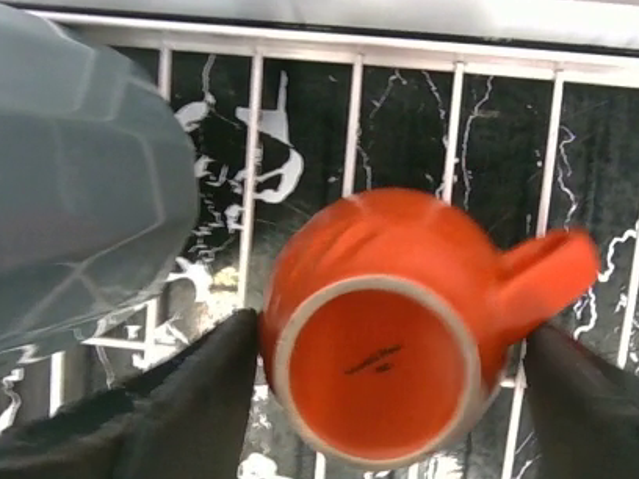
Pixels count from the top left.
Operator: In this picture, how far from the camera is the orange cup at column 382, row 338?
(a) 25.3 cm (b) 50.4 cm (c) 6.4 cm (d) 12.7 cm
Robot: d
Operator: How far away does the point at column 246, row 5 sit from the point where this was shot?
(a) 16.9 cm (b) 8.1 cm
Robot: a
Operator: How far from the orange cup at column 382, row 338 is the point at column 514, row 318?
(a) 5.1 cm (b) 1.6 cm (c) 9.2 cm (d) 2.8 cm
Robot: d
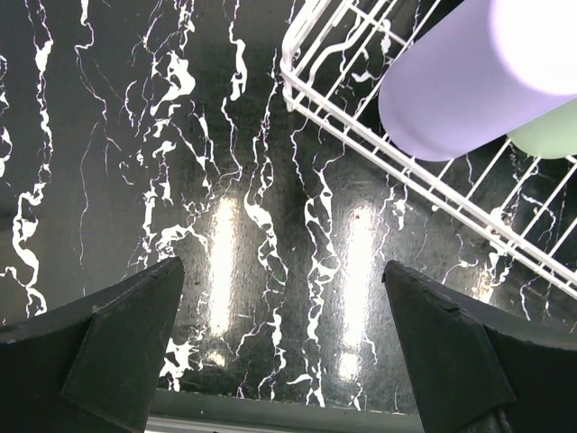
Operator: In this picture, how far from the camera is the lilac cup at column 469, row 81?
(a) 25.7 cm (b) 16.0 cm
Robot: b
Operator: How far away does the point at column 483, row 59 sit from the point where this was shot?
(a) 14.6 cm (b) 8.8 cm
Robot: a
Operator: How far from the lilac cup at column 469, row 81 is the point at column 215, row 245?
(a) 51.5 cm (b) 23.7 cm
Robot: b
